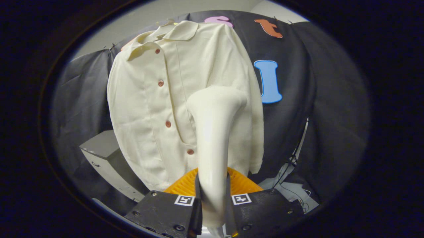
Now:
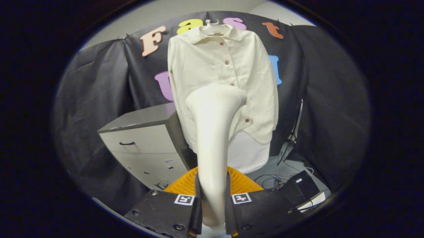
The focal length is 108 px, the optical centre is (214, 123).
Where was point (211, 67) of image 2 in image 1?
[140, 94]
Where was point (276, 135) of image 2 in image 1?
[272, 160]
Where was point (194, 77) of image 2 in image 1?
[125, 110]
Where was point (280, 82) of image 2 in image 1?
[280, 97]
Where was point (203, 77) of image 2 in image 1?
[133, 111]
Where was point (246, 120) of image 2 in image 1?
hidden
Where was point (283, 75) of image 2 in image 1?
[284, 87]
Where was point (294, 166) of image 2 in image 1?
[291, 189]
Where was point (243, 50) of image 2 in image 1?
[194, 54]
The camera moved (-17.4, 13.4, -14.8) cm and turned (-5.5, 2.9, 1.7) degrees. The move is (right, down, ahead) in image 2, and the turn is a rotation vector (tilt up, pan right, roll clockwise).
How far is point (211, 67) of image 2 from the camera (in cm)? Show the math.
Same point in image 1: (140, 94)
Lens distortion: too large to triangulate
Estimated depth ≈ 33.4 cm
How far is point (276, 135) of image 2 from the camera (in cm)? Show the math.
Same point in image 1: (272, 160)
Lens distortion: too large to triangulate
Estimated depth ≈ 99.5 cm
